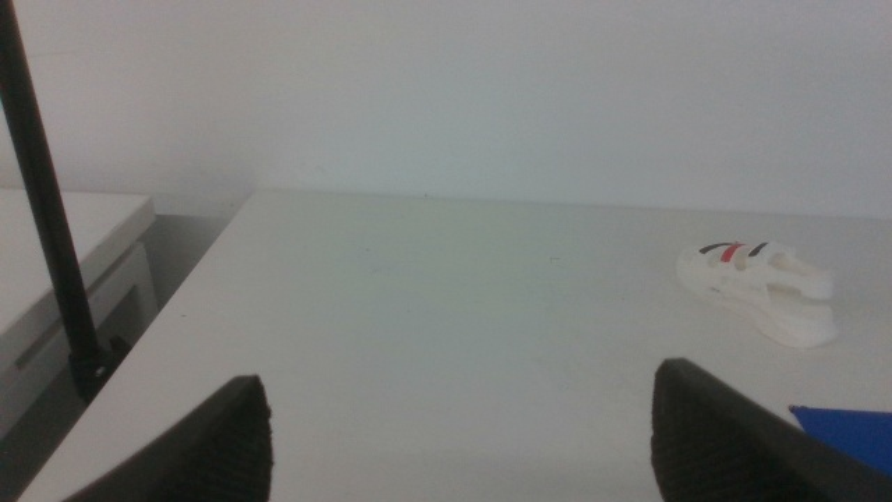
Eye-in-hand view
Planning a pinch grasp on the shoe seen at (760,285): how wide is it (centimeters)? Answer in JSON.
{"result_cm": 6.0}
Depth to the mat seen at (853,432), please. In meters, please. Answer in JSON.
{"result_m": 0.371}
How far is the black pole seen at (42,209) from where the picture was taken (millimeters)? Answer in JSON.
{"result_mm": 428}
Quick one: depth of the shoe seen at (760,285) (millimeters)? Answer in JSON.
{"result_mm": 462}
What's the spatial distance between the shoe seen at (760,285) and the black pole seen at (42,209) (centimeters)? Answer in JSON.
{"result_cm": 50.5}
